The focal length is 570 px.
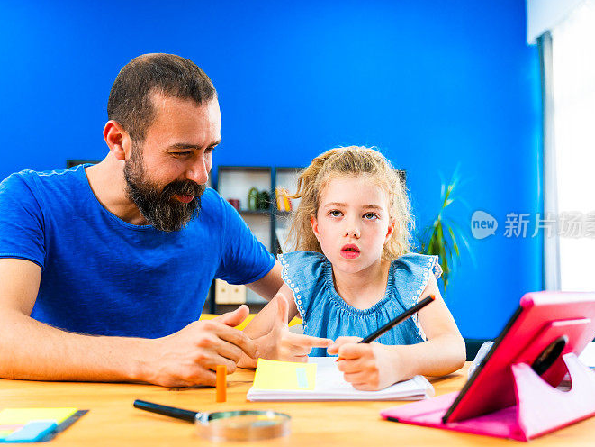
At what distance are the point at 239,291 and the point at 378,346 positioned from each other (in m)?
3.45

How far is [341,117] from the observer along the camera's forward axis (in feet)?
15.9

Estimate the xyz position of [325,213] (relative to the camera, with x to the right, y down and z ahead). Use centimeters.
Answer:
(7, -3, 150)

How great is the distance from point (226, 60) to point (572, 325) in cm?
444

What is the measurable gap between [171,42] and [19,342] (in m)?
4.01

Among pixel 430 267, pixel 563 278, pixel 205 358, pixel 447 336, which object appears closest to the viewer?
pixel 205 358

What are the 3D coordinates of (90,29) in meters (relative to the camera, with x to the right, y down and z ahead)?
(-1.67, -1.57, 4.62)

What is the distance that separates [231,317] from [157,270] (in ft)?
1.84

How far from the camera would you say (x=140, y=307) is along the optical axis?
5.16 feet

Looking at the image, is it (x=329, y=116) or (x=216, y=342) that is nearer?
(x=216, y=342)

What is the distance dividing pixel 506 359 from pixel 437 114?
4.56 metres

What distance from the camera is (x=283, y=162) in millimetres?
4747

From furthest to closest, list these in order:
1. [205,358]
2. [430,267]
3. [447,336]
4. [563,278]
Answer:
[563,278] → [430,267] → [447,336] → [205,358]

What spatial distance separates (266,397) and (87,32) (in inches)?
176

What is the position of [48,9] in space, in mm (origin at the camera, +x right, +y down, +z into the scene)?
(-1999, -1715, 4589)

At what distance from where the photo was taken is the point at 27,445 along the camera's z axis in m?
0.63

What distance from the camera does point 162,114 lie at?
4.64ft

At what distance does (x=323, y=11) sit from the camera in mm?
4894

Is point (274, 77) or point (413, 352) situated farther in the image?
point (274, 77)

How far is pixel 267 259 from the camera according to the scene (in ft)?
6.22

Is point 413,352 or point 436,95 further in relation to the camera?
point 436,95

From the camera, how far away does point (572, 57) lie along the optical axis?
4487 millimetres

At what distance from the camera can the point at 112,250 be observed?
152 cm
